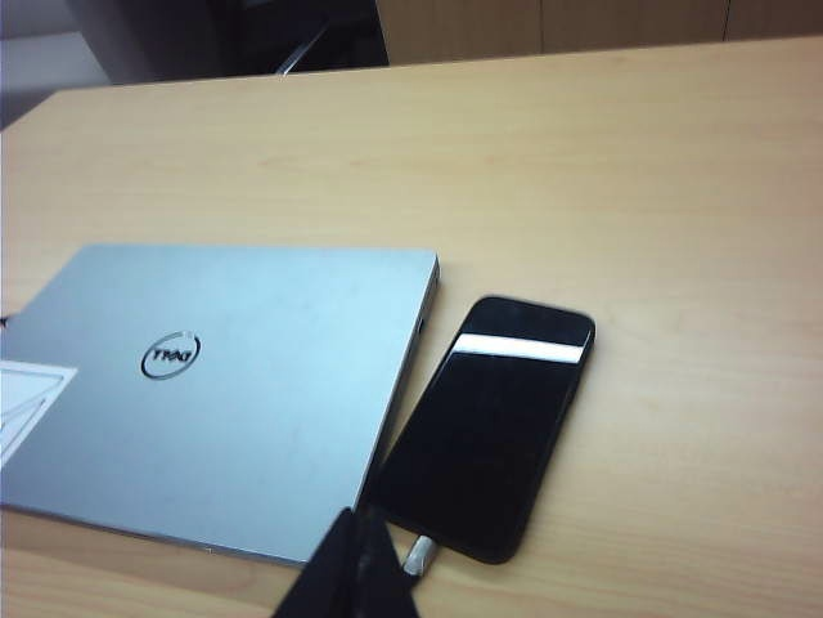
### From the camera's perspective, is 'to the right of the phone located at (461, 473)' a wrong description of where the laptop located at (219, 421) is?
yes

### Which sideways nudge to the phone located at (461, 473) is the risky one with the laptop located at (219, 421) nearby, left or right from the camera's view?
left

